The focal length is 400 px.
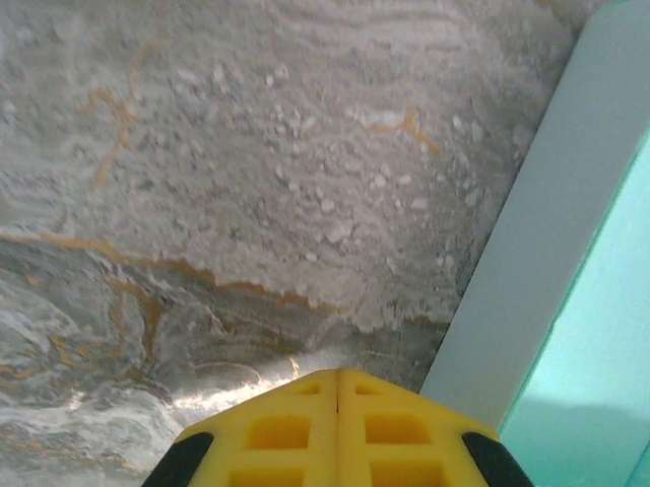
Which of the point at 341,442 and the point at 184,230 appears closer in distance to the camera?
the point at 341,442

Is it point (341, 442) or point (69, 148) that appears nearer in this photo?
point (341, 442)

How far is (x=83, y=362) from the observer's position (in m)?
0.092

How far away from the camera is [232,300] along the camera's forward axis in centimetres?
9.7

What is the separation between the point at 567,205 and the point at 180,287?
3.53 inches

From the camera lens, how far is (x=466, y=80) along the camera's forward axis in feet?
0.329

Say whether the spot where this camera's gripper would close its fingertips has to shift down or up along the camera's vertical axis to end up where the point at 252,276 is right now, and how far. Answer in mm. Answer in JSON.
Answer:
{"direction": "up", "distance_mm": 27}

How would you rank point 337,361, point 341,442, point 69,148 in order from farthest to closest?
point 337,361 > point 69,148 > point 341,442

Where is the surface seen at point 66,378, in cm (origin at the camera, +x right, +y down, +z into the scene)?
(-6.1, 3.1, 9.2)

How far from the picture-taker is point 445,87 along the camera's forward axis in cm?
9.9

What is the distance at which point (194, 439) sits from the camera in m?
0.062

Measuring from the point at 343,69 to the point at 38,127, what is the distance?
6.6 centimetres

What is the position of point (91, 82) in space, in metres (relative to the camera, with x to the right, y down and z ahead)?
(-0.049, -0.033, 0.081)

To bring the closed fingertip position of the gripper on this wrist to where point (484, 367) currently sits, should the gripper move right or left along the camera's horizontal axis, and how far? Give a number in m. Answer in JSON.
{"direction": "right", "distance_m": 0.035}

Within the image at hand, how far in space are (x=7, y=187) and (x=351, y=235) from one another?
0.247 ft

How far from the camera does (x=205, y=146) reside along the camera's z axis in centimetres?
8.9

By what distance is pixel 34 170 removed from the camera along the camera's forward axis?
0.081 meters

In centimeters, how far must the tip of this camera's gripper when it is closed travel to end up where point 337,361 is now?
1.6

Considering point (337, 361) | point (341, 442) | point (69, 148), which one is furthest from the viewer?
point (337, 361)

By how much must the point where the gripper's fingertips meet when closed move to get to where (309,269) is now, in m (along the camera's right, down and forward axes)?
(-0.007, -0.029, 0.008)

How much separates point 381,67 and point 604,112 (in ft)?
0.164

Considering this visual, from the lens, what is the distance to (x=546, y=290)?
0.274ft

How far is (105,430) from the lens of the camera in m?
0.096

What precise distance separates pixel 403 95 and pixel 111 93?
0.215 ft

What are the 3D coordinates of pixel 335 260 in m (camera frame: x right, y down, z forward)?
(0.001, 0.004, 0.102)

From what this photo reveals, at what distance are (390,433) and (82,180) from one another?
80mm
